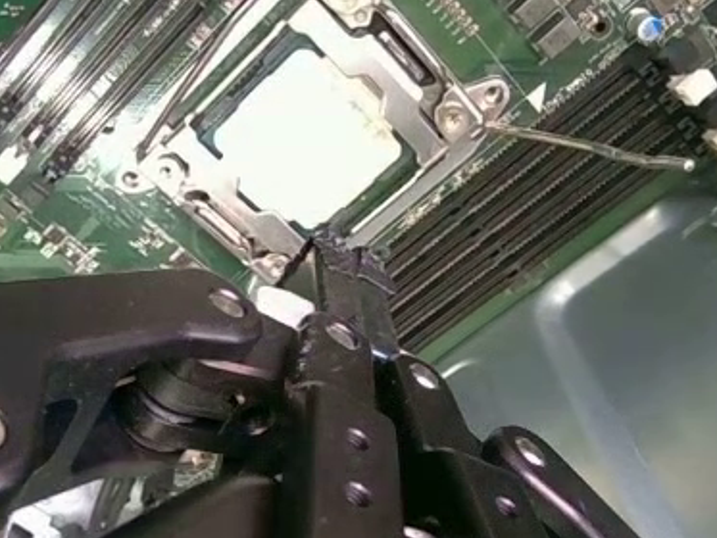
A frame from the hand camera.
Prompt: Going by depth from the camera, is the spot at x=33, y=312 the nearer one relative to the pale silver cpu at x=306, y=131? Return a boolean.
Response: True

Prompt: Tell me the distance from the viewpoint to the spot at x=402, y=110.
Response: 21.9 centimeters.

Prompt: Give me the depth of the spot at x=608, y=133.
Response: 23.3 centimeters.

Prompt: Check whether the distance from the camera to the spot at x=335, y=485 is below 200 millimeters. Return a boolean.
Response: True

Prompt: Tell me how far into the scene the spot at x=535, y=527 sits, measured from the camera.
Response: 9.3 centimeters.

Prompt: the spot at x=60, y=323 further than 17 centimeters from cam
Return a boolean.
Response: False

